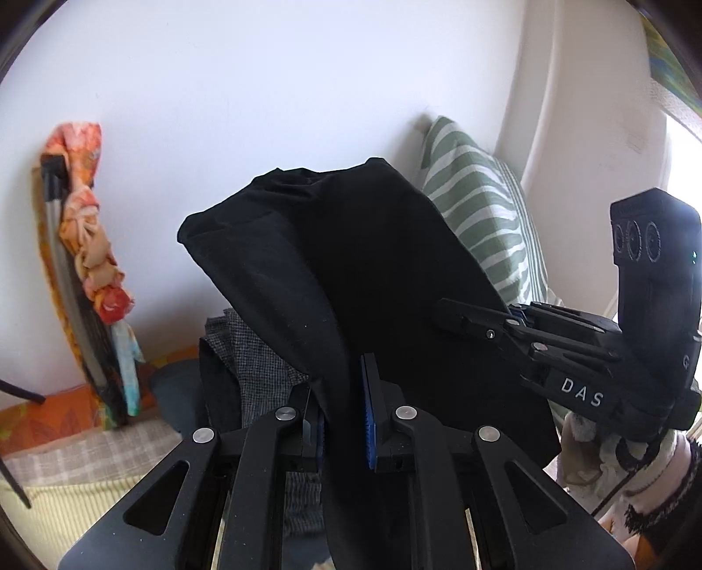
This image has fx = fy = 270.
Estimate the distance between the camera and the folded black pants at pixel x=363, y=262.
Roughly 15.7 centimeters.
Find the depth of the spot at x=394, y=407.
Roughly 8.4 centimeters.
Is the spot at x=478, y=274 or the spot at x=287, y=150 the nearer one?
The spot at x=478, y=274.
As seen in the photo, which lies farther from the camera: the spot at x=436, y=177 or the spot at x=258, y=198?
The spot at x=436, y=177.
